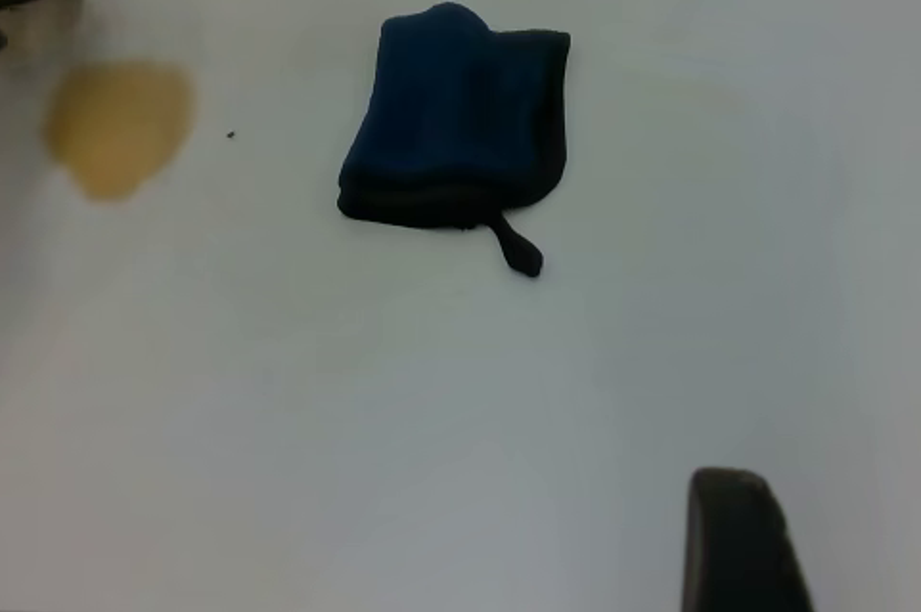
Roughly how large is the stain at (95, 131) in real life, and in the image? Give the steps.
Real span ≈ 7.4 cm
Opposite edges: (46, 131), (188, 131)
Span in the image = 188 - 46 = 142 px
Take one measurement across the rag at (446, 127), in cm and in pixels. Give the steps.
Real span ≈ 10.2 cm
Opposite edges: (368, 106), (565, 160)
Span in the image = sqrt((565 - 368)^2 + (160 - 106)^2) = 204 px
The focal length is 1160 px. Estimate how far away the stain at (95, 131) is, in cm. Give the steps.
Depth = focal length * real span / span in the image = 1160 * 7.4 / 142 = 60.5 cm
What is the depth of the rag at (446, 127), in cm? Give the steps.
Depth = focal length * real span / span in the image = 1160 * 10.2 / 204 = 58.0 cm
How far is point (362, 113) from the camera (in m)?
0.60
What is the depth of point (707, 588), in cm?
9.9
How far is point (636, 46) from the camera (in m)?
0.60
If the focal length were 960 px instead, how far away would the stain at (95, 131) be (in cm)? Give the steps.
Depth = focal length * real span / span in the image = 960 * 7.4 / 142 = 50.0 cm
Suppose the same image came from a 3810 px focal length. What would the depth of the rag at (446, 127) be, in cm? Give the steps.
Depth = focal length * real span / span in the image = 3810 * 10.2 / 204 = 190.5 cm
